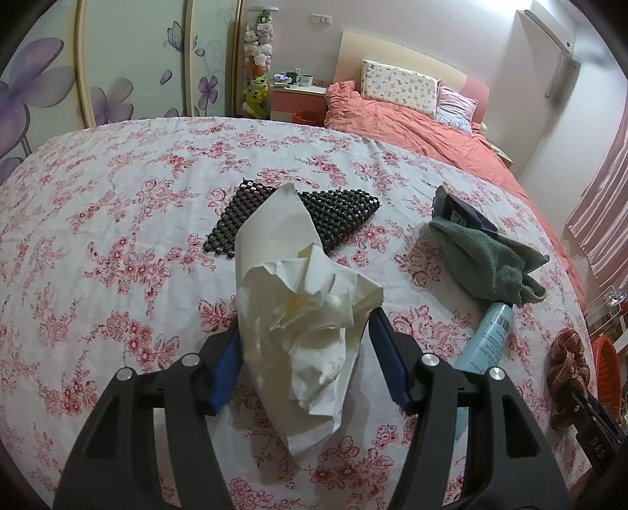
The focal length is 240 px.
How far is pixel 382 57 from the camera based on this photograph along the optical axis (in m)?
1.418

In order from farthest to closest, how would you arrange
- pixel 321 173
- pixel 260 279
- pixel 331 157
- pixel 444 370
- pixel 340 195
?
pixel 331 157 → pixel 321 173 → pixel 340 195 → pixel 260 279 → pixel 444 370

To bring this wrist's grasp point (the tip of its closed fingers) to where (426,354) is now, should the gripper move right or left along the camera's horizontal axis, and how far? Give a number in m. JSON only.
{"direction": "right", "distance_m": 0.041}

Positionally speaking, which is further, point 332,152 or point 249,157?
point 332,152

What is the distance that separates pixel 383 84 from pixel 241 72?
1.196 m

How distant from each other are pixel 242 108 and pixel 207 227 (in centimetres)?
215.2

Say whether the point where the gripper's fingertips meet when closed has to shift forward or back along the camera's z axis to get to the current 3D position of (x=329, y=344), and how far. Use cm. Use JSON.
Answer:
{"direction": "back", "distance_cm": 4.6}

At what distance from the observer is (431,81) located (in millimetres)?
1450

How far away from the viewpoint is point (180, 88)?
1.008m

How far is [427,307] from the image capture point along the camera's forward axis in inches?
5.89

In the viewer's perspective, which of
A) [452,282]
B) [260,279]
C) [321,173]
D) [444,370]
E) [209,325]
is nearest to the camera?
[444,370]

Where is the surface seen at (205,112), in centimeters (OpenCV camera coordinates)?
(-78.4, -105.0, 139.8)

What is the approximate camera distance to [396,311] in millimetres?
144

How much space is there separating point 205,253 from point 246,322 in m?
0.080

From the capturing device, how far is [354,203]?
0.190 meters

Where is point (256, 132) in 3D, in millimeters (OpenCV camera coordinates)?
(-72, -160, 276)

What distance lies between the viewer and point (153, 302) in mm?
120

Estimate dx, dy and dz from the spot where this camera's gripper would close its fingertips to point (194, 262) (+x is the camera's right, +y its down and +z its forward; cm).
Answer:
(-7.6, -3.1, 1.2)

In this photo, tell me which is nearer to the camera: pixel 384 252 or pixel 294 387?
pixel 294 387

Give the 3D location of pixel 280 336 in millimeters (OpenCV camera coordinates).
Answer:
(-11, 28, 82)

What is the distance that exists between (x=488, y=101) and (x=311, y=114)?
1.868 m

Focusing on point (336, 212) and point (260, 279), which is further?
point (336, 212)

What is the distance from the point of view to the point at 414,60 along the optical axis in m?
1.398

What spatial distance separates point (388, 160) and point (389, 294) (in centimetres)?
19.5

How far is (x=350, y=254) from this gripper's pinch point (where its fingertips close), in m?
0.059

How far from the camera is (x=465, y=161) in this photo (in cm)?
114.6

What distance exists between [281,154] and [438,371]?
242 millimetres
